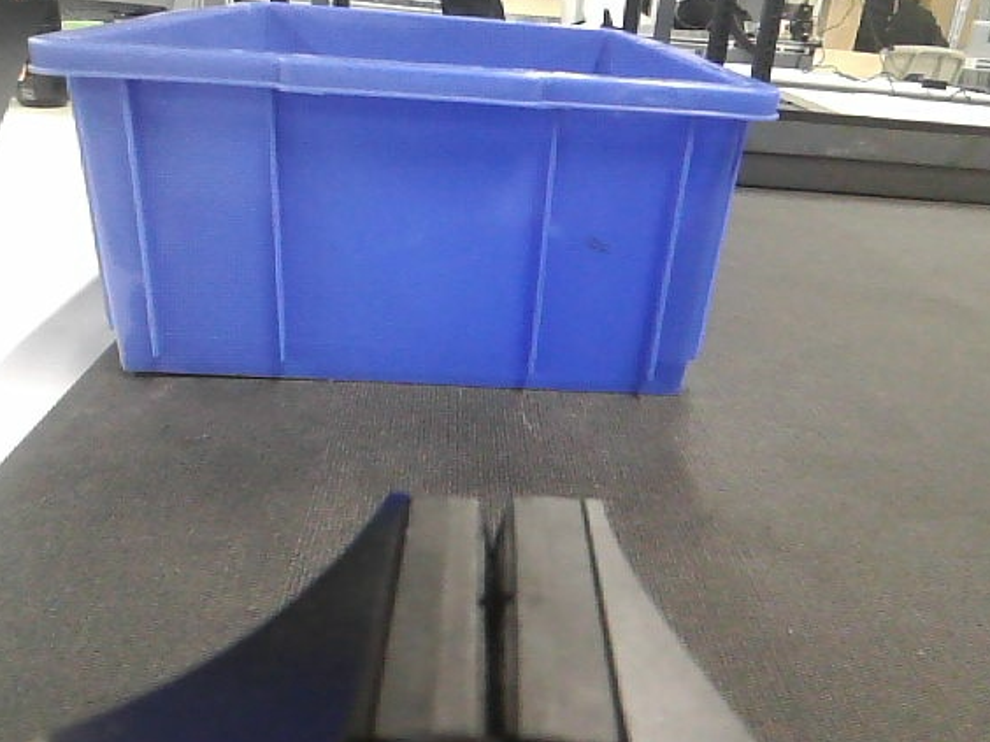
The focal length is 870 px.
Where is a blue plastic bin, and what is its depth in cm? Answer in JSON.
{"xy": [408, 232], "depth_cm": 43.9}
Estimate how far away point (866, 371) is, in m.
0.56
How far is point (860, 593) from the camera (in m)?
0.34
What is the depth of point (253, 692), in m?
0.07
